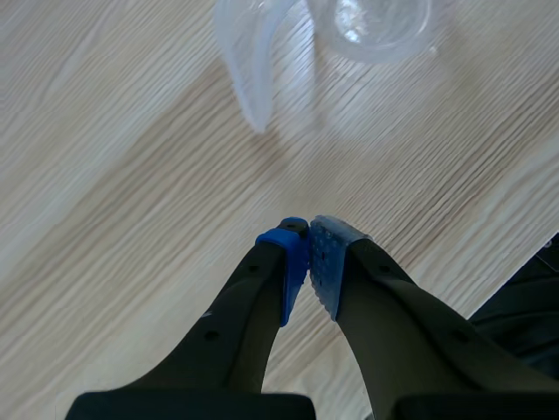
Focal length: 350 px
[request] From the camera's viewpoint, is the spot at pixel <162, 210> closer in than the spot at pixel <179, 360>? Answer yes or no.
[reply] No
[request] Work out which of the spot at pixel <341, 338> and the spot at pixel <184, 374> is closer to the camera.
[reply] The spot at pixel <184, 374>
[request] Work out how far the spot at pixel <224, 384> is from the camera's viewpoint. Report lengths in mm. Roughly is fine.
[reply] 56mm
[request] Estimate, in the real 3D scene, the distance from the spot at pixel <184, 374> to the spot at pixel <306, 62>. Report lengths in mm. Roughly is fine.
[reply] 185mm
[request] distance camera the spot at pixel <306, 62>
Report lengths in mm. Roughly is fine.
[reply] 198mm
[request] The spot at pixel <265, 101> is how far from the camera? Report lengths in mm. Roughly is fine.
[reply] 200mm
